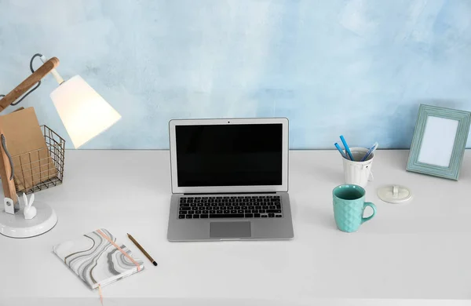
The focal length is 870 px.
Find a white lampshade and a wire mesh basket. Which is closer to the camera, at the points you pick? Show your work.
White lampshade: at (82, 110), depth ≈ 216.0 cm
Wire mesh basket: at (40, 165), depth ≈ 243.7 cm
Comparison: 216.0 < 243.7
Answer: white lampshade
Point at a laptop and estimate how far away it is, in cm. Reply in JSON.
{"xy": [230, 180], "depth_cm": 238.8}
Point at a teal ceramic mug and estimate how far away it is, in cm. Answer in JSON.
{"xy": [350, 207], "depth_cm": 218.8}
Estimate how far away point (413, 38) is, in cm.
250.9
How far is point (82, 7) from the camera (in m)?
2.490
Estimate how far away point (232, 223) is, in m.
2.269
